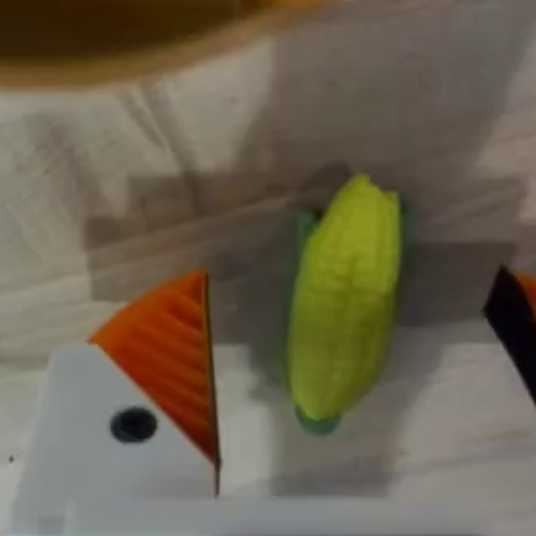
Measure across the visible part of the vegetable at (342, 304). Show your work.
True span ≈ 3.0 cm
Endpoints: (291, 298), (394, 311)
Span in pixels = √((394 - 291)² + (311 - 298)²) = 104 px
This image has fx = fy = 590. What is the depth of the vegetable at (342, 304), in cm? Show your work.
Distance from the camera = focal length · true span / span in pixels = 590 · 3.0 / 104 = 17.0 cm
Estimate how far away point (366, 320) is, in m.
0.168
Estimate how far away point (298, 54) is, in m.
0.168
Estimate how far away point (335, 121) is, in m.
0.177
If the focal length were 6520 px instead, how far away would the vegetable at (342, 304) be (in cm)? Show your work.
Distance from the camera = focal length · true span / span in pixels = 6520 · 3.0 / 104 = 188.1 cm
